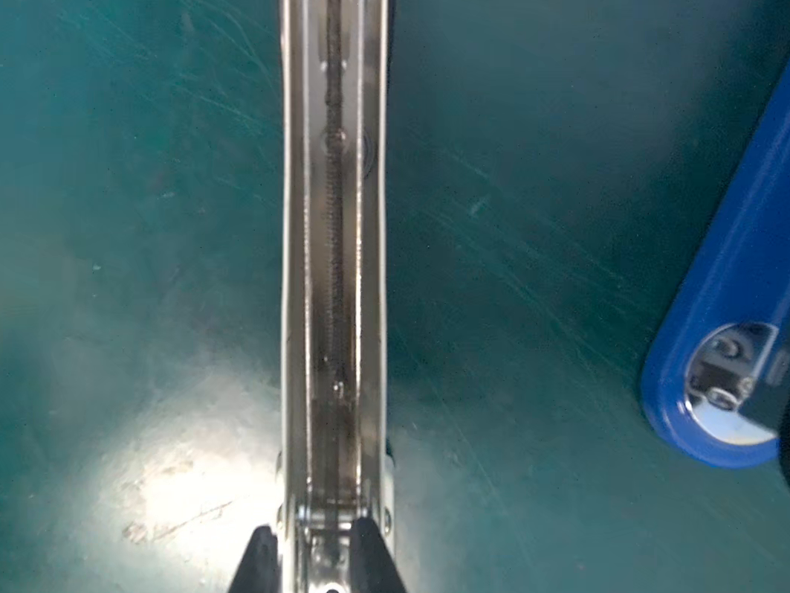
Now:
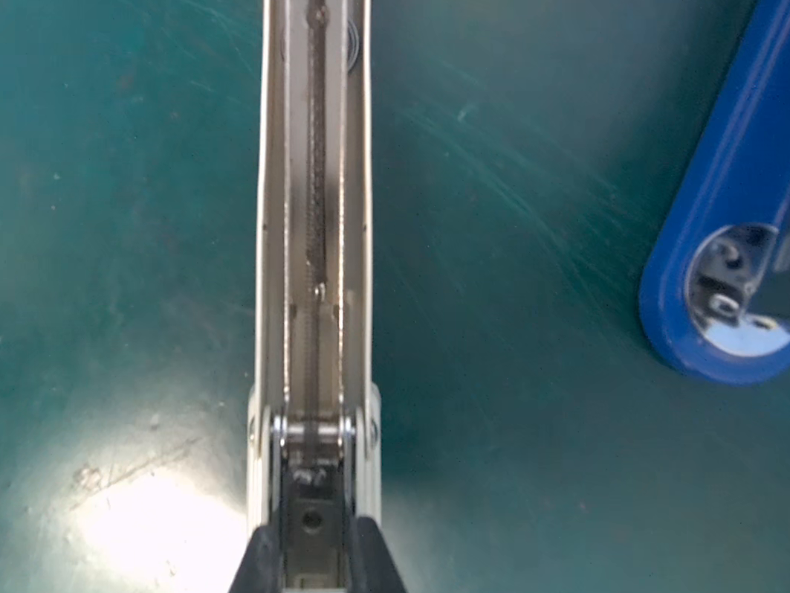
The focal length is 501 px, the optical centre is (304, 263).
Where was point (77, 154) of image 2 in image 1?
[115, 246]
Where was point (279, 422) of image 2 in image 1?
[303, 511]
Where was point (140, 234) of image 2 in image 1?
[174, 319]
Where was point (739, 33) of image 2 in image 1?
[751, 128]
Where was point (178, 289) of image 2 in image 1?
[210, 370]
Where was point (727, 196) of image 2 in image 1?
[729, 295]
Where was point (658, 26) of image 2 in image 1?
[669, 121]
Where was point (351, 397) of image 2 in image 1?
[368, 480]
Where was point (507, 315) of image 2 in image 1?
[515, 395]
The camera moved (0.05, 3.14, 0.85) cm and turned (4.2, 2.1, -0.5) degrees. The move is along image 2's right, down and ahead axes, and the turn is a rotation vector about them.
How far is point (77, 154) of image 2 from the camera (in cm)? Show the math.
Match in image 1: (115, 246)
Lens distortion: small
With the camera's turn undone = (115, 246) rotated by (-4.2, -2.1, 0.5) degrees = (94, 281)
Shift in y = 281 - 154 = 127 px
Pixels from centre = 281 - 263 = 18 px
Depth = (focal length * move down - pixels from centre * move ahead) / shift = (501 * 3.14 - 18 * 0.85) / 127 = (1573.14 - 15.3) / 127 = 1557.84 / 127 = 12.3 cm
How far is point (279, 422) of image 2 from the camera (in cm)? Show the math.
Match in image 1: (303, 511)
Lens distortion: small, but non-square pixels can throw off triangulation
Depth by eye: about 10.3 cm
